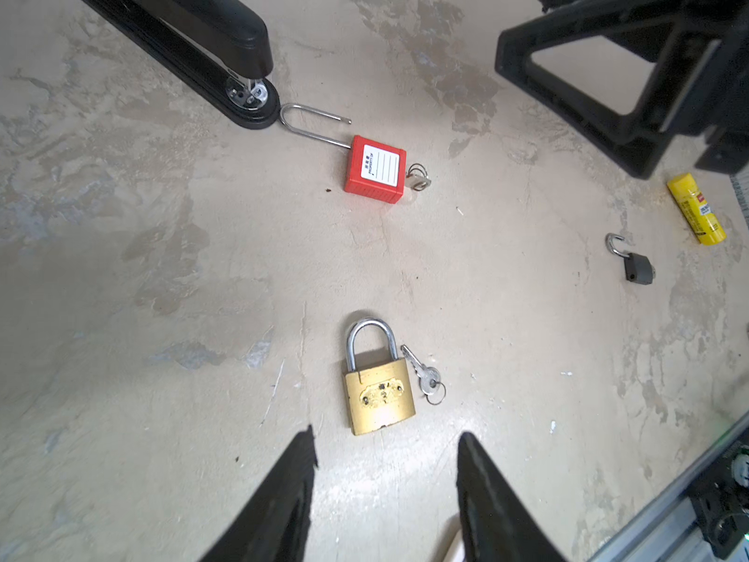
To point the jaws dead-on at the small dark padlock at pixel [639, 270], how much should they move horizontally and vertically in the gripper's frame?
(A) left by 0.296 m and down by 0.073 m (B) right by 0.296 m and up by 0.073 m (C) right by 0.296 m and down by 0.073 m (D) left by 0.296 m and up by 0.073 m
(C) right by 0.296 m and down by 0.073 m
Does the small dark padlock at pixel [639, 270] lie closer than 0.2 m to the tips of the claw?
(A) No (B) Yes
(A) No
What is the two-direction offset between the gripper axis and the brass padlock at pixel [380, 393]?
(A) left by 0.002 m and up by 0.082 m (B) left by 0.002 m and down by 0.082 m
(B) left by 0.002 m and down by 0.082 m
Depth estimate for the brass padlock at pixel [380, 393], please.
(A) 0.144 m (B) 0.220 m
(B) 0.220 m
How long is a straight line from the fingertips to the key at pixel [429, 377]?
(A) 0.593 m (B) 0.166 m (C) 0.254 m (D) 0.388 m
(B) 0.166 m
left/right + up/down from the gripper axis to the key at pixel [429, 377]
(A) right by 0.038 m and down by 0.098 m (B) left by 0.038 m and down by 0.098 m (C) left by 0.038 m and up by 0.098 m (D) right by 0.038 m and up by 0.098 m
(A) right by 0.038 m and down by 0.098 m
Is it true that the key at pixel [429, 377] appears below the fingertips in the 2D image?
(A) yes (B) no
(B) no
